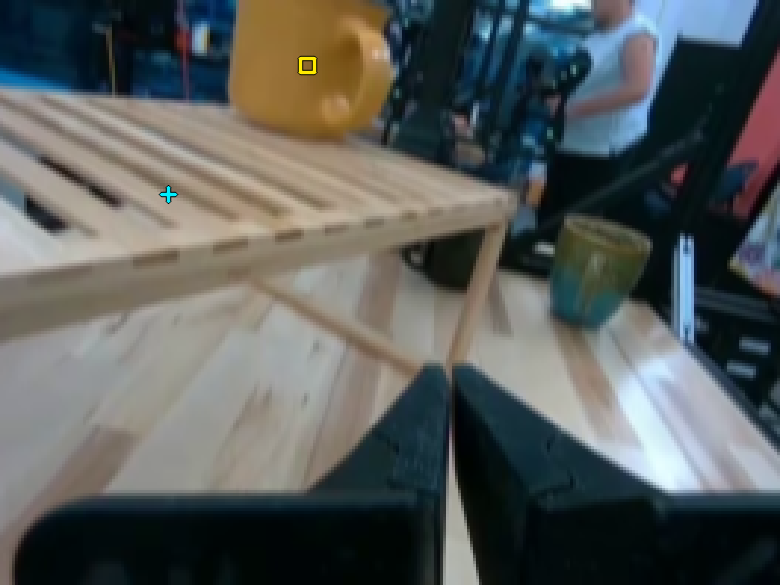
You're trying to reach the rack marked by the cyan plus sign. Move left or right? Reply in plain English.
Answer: Left.
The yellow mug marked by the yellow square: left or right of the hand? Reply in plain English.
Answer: Pretty sure it's left.
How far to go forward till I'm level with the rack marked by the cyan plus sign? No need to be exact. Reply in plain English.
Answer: About 5 inches.
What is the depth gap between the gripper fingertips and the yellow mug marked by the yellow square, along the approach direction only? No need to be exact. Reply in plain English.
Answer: 11 inches.
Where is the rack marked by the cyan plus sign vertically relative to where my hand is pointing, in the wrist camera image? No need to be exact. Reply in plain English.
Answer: Should be 1 inch up.
